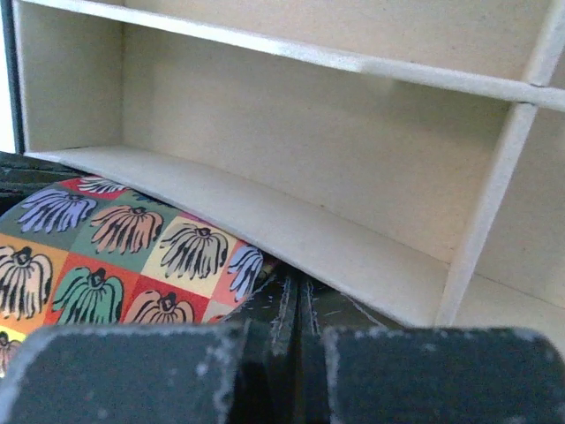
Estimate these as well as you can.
Find the real distance, not the image one, between point <410, 90> and point <47, 50>. I need it in m.
=> 0.137 m
Which sits closer to the camera, point <47, 50> or point <501, 29>, in this frame?
=> Point <501, 29>
which one is more distant point <23, 185> or point <135, 125>
=> Point <135, 125>
Which one is more in the foreground, point <378, 104> or point <335, 290>?
=> Point <335, 290>
how far away is point <410, 90> from the camera in this shot
I need it in m.
=> 0.117 m
